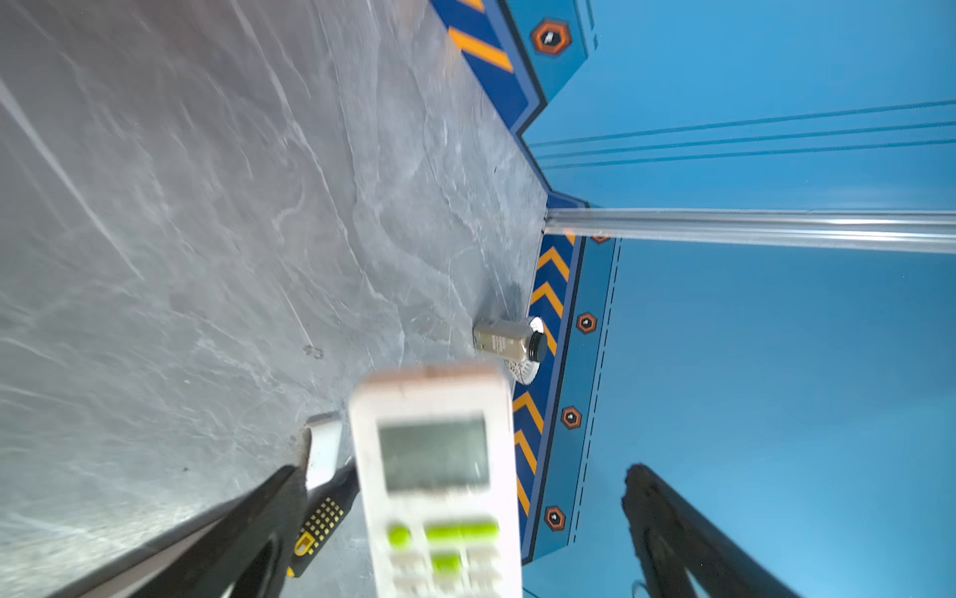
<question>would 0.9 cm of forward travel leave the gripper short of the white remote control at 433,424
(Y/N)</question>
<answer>Y</answer>
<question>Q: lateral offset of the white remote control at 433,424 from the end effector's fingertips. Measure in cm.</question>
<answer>left: 1.0</answer>
